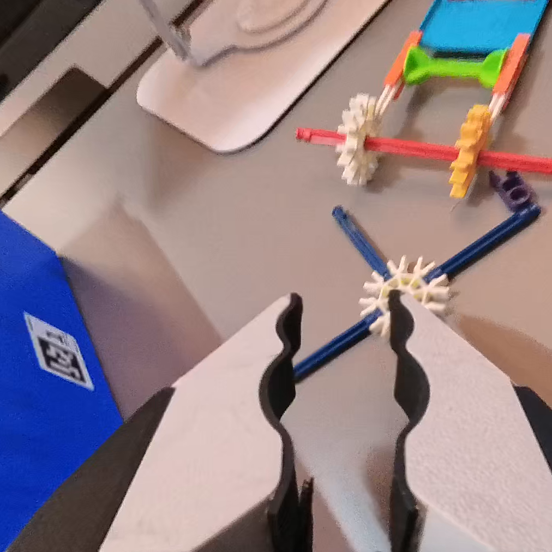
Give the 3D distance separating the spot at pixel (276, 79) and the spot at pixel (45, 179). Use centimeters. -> 21.4 centimetres.
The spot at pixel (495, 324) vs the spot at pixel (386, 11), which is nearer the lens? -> The spot at pixel (495, 324).
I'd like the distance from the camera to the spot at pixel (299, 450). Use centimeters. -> 17.1 centimetres.
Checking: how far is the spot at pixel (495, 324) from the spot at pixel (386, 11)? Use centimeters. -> 22.8 centimetres.
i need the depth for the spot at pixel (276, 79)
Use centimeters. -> 31.2 centimetres.
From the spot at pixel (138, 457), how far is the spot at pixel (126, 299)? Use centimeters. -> 21.0 centimetres.
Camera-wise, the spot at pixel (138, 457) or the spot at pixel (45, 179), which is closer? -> The spot at pixel (138, 457).
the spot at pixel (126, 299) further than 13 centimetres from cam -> Yes.
